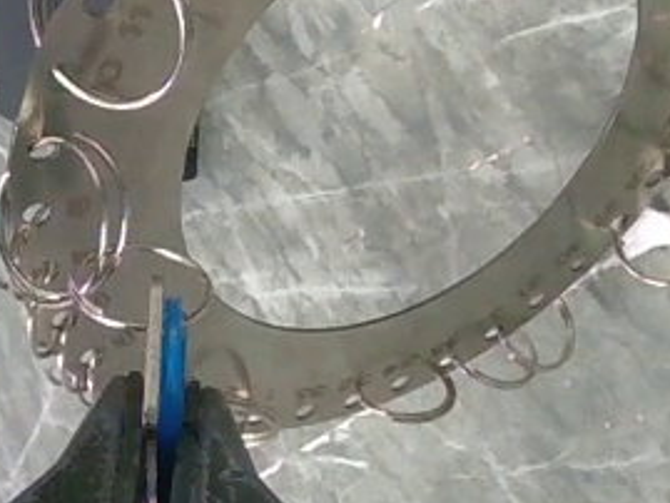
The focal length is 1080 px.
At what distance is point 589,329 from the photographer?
25.4 centimetres

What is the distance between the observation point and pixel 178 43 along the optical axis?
152mm

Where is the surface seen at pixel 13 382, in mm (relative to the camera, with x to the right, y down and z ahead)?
(-159, 65, 517)

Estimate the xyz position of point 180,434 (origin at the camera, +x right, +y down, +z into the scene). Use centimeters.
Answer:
(-1.7, 2.0, 11.7)

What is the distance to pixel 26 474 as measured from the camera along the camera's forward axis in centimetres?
53.1

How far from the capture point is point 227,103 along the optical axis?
338mm

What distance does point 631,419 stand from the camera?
250 millimetres

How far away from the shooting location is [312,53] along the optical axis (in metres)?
0.304

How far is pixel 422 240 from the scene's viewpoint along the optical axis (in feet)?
0.942

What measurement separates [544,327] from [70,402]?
10.79 inches

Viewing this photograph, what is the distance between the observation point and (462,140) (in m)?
0.270

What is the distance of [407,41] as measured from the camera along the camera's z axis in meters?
0.277

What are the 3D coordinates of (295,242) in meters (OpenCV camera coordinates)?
(-0.013, -0.003, 0.328)
